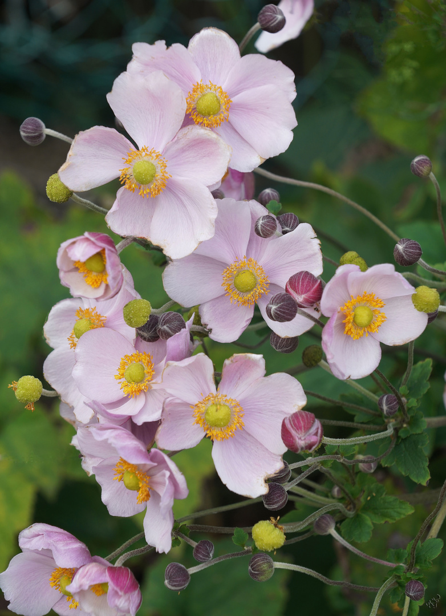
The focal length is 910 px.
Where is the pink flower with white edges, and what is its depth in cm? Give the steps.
Position in the image: (153, 165)
Endpoints: (116, 80), (191, 250)
Size in pixels = √((191 − 116)² + (250 − 80)²) = 186 px
True size ≈ 6.8 cm
Distance from the camera = focal length × true size / size in pixels = 910 × 6.8 / 186 = 33.3 cm
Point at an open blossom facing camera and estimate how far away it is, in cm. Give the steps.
Position in the image: (367, 317)
Endpoints: (335, 375), (394, 268)
Size in pixels = √((394 − 335)² + (375 − 268)²) = 122 px
True size ≈ 4.4 cm
Distance from the camera = focal length × true size / size in pixels = 910 × 4.4 / 122 = 32.8 cm
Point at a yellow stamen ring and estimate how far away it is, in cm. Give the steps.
Position in the image: (145, 171)
Endpoints: (132, 149), (158, 194)
Size in pixels = √((158 − 132)² + (194 − 149)²) = 52 px
True size ≈ 1.9 cm
Distance from the camera = focal length × true size / size in pixels = 910 × 1.9 / 52 = 33.2 cm
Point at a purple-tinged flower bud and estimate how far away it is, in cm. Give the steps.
Position in the image: (301, 432)
Endpoints: (282, 421), (321, 442)
Size in pixels = √((321 − 282)² + (442 − 421)²) = 44 px
True size ≈ 1.4 cm
Distance from the camera = focal length × true size / size in pixels = 910 × 1.4 / 44 = 29.0 cm
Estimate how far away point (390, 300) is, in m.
0.330
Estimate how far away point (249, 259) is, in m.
0.344
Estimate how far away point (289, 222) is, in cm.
34.0
